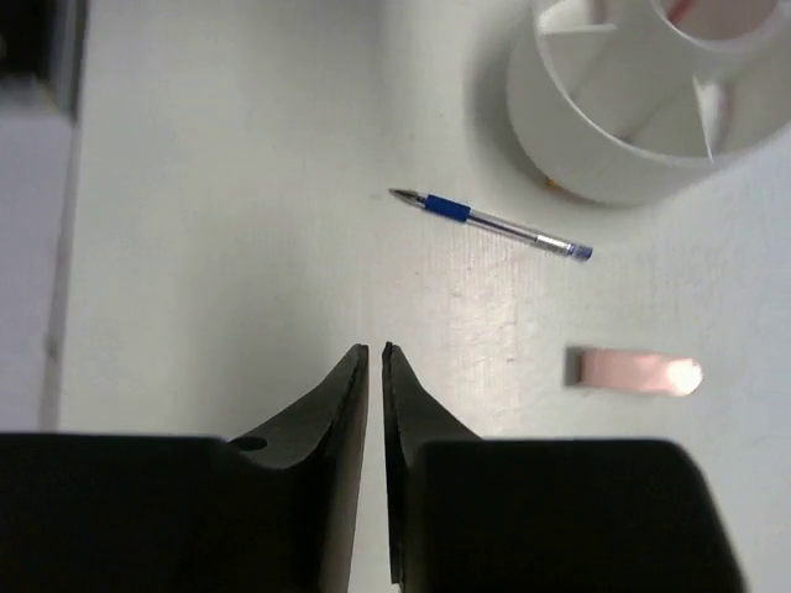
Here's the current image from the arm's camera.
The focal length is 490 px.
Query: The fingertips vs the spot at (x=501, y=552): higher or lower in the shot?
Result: higher
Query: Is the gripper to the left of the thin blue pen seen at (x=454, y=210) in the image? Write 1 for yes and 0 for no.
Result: 1
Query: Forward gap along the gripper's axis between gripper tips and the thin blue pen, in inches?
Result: 6.6 in
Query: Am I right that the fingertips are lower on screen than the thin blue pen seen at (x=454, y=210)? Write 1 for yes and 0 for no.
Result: 1
